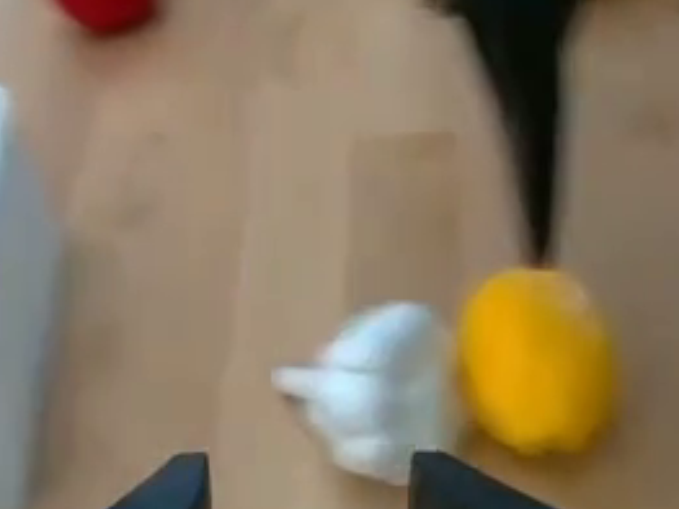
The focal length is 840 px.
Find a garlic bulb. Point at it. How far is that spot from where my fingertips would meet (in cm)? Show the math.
Where the fingertips would meet: at (314, 506), depth ≈ 11.0 cm
Garlic bulb: at (375, 388), depth ≈ 26.2 cm
Forward = object depth − fingertip depth = 26.2 − 11.0 = 15.2 cm
Right of the fingertips ≈ 3.3 cm
Down from the fingertips ≈ -1.0 cm
Straight-line distance = √(forward² + right² + down²) = √(15.2² + 3.3² + (-1.0)²) = 15.6 cm
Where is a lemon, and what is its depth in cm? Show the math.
Location: (535, 350)
Opposite edges: (460, 361), (615, 361)
Size in the image = 615 − 460 = 155 px
Physical size ≈ 4.8 cm
Distance from the camera = focal length × physical size / size in the image = 840 × 4.8 / 155 = 26.0 cm
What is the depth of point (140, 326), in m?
0.362
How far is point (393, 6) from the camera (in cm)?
45.2
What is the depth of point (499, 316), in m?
0.274
